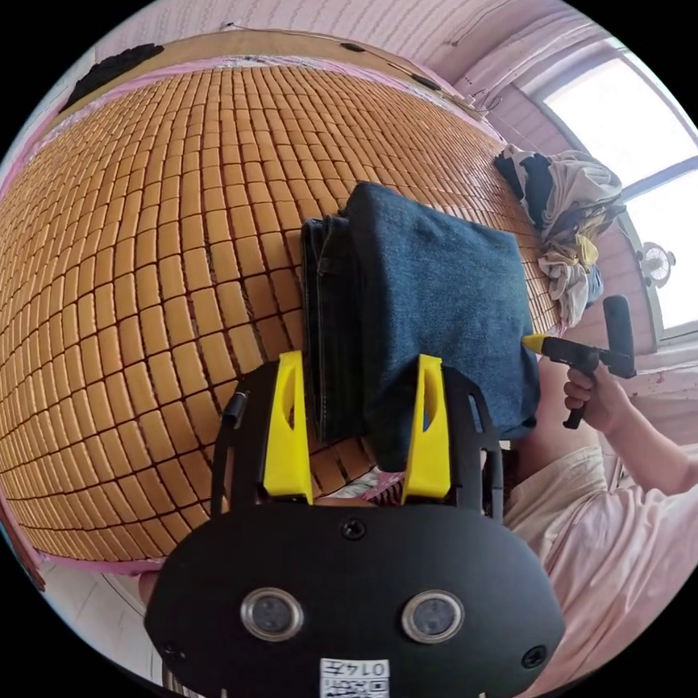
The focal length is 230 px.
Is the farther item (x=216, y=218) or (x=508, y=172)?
(x=508, y=172)

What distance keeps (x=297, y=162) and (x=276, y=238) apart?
14.6 cm

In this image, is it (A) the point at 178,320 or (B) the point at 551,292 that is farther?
(B) the point at 551,292

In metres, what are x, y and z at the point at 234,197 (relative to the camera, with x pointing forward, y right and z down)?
(0.204, -0.131, -0.168)

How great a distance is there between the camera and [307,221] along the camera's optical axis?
0.212 m

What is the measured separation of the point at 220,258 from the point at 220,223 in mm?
43

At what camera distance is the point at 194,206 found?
0.607 ft

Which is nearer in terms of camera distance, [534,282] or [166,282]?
[166,282]

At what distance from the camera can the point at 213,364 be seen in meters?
0.174

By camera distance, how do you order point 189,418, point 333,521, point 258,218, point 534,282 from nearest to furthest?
point 333,521 < point 189,418 < point 258,218 < point 534,282

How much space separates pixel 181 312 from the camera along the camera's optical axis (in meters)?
0.170

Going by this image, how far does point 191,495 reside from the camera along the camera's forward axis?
0.144 metres

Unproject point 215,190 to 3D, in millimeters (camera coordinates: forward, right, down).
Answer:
(197, -155, -180)

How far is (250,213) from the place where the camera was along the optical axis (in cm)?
20.8

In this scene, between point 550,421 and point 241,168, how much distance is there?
64.4 centimetres

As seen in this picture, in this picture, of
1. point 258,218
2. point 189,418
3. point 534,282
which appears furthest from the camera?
point 534,282

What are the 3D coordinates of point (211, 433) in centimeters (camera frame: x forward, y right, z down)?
(16.3, -11.5, 6.9)

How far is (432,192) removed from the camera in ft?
1.114

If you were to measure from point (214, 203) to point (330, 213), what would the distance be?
13.5 centimetres

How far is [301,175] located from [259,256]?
0.473 ft

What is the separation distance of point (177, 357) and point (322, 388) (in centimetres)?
12.9

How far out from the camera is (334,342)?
7.56 inches

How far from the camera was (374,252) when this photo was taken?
150 mm
